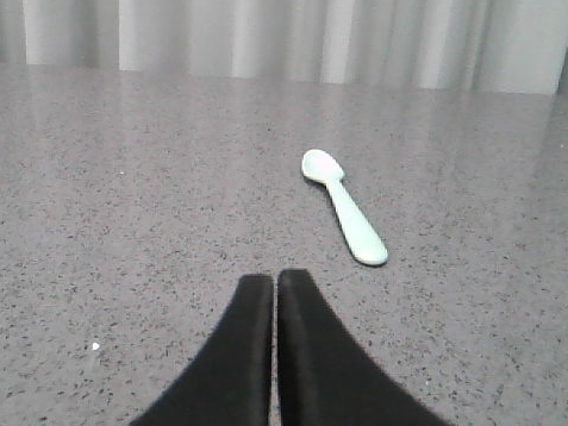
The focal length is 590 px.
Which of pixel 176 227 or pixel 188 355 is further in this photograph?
pixel 176 227

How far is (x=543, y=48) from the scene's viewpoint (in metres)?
0.75

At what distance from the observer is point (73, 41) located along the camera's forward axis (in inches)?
29.20

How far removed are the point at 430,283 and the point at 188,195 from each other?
18.0 cm

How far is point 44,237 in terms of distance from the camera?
363 millimetres

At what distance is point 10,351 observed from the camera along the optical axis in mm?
273

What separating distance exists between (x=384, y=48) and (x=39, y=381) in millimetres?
638

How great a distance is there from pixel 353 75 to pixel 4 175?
468mm

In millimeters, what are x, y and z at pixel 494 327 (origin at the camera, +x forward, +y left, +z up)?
(317, -109, -59)

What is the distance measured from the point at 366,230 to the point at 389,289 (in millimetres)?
55

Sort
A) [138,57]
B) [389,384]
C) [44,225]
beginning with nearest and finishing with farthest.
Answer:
[389,384] < [44,225] < [138,57]

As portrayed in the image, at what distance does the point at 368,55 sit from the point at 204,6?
0.733 ft

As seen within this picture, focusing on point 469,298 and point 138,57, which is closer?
point 469,298

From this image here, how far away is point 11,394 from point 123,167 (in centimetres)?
24.1

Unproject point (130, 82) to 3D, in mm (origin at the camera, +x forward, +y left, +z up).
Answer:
(680, 180, 153)

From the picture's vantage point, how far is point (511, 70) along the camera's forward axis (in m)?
0.77

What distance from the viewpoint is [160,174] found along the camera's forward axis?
0.46 metres

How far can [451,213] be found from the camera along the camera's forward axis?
17.07 inches

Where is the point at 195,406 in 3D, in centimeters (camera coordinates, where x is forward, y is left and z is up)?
(7.4, 1.1, -2.3)

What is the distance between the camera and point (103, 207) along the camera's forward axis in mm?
402

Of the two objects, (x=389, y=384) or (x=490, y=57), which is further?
(x=490, y=57)

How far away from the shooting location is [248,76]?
0.75 meters

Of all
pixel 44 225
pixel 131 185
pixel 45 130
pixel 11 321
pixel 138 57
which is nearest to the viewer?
pixel 11 321
